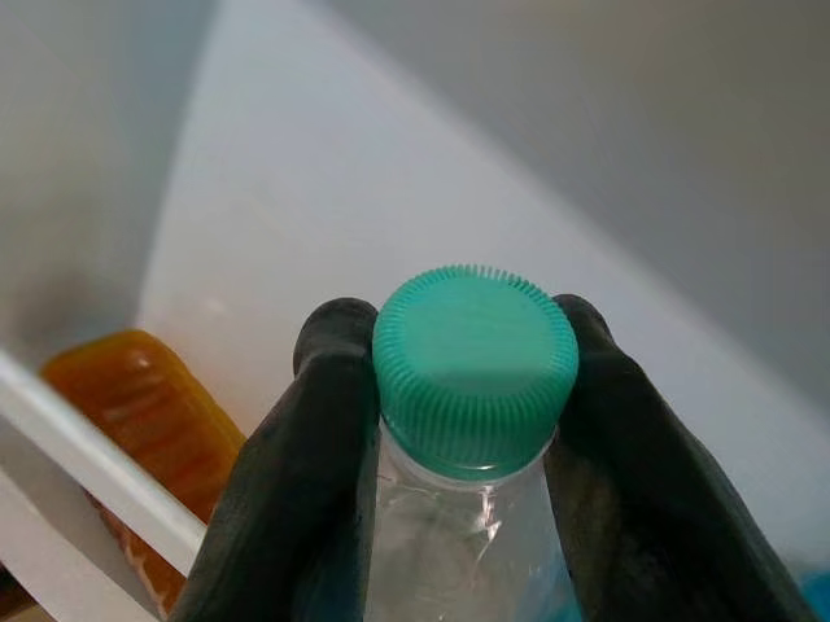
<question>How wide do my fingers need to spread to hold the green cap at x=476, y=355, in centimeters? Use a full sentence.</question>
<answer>The green cap at x=476, y=355 is roughly 2.8 centimeters across.</answer>
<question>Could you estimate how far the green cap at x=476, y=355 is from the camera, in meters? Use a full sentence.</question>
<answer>The distance from the camera to the green cap at x=476, y=355 is 0.075 meters.</answer>
